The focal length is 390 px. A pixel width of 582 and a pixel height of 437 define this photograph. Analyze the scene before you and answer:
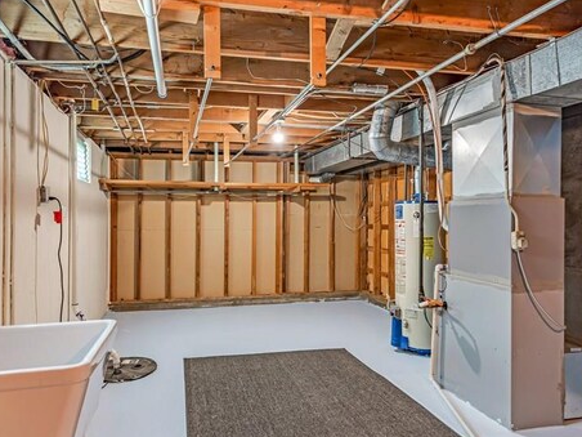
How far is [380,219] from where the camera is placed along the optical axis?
20.7ft

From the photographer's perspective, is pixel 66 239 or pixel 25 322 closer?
pixel 25 322

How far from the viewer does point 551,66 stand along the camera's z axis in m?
2.31

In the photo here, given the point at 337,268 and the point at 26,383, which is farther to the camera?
the point at 337,268

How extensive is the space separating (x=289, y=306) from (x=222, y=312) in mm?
1094

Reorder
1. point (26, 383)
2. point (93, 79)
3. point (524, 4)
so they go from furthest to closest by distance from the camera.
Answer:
point (93, 79) → point (524, 4) → point (26, 383)

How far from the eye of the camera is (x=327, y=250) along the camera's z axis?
6700 millimetres

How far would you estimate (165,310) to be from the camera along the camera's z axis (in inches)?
227

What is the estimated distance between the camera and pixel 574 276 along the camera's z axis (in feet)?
9.86

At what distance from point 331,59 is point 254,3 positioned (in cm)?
83

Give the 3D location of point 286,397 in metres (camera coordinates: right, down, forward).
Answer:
(-0.04, 1.34, 2.99)

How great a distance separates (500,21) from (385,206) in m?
4.09

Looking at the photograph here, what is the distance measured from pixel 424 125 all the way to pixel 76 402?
3141mm

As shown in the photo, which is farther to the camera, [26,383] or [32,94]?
[32,94]

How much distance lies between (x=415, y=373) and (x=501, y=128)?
7.10 feet

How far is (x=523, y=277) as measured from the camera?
264 cm

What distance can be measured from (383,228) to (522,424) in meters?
3.78

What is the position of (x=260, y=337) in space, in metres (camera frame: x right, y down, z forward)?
(-0.36, 1.36, 4.56)

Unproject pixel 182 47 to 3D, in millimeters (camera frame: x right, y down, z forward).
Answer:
(-660, -1033, 2306)

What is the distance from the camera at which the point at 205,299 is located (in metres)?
6.07

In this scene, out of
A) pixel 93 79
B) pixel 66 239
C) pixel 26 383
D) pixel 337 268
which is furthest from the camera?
pixel 337 268

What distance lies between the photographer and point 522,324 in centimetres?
265

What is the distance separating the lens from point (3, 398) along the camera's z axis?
0.99 m
